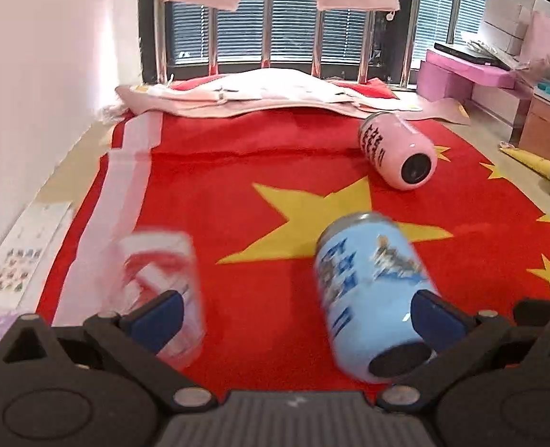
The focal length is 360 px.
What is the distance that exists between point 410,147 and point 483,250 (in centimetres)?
15.5

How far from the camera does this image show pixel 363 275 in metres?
0.223

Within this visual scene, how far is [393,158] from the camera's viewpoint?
420 mm

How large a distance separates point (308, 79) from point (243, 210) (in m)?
0.504

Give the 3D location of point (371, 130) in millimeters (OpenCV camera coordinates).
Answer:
(132, -128, 465)

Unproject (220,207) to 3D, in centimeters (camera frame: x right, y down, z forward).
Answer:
(-6.3, -1.9, 41.3)

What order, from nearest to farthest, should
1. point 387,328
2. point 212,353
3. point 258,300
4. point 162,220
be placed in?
point 387,328 → point 212,353 → point 258,300 → point 162,220

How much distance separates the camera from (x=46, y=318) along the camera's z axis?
26.4 centimetres

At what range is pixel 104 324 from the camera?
0.090 m

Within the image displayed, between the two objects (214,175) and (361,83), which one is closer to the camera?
(214,175)

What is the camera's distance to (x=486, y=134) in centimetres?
66.8

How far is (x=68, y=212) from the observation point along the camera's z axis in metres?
0.398

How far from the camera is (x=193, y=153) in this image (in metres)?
0.506

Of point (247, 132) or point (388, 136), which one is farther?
point (247, 132)

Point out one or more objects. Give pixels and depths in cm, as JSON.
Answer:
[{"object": "blue cartoon cup", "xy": [370, 293], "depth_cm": 21.1}, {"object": "white wall", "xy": [14, 54], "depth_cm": 34.1}, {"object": "red flag cloth", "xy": [252, 173], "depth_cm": 48.2}, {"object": "pink cup", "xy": [398, 156], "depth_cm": 41.5}, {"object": "folded pink cloth", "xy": [262, 94], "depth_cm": 67.9}]

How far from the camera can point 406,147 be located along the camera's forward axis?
41.3 cm

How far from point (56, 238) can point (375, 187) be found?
0.404 m

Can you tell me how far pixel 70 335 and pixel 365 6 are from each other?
0.820 meters
